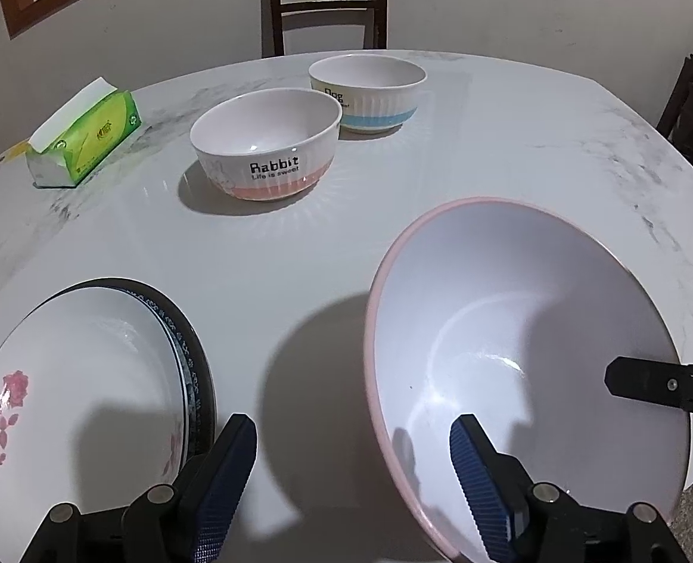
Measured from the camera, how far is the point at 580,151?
0.361 metres

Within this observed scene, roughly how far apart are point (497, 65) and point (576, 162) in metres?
0.333

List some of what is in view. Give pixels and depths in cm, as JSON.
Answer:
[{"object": "big pink-rimmed bowl", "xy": [523, 363], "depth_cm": 17.1}, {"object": "table", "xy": [295, 255], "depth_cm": 24.4}]

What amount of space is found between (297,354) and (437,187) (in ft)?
0.601

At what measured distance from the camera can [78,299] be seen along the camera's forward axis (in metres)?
0.178

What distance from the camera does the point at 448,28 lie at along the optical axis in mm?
1007

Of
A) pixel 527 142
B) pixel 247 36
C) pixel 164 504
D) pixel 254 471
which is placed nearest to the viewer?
pixel 164 504

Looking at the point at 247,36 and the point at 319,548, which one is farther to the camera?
the point at 247,36

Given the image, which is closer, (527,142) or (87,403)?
(87,403)

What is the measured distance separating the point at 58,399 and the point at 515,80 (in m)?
0.698

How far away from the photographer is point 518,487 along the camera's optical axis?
2.74 inches

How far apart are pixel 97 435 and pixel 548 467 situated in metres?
0.239

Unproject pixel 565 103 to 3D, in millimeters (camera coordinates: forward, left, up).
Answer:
(460, -343, 296)

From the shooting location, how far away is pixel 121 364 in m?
0.179

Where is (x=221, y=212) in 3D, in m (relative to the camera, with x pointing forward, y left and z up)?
(0.275, 0.098, 0.056)

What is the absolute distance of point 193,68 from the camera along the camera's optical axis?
3.071ft

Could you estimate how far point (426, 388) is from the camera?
0.529 ft

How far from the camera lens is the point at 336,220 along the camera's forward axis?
0.872 ft
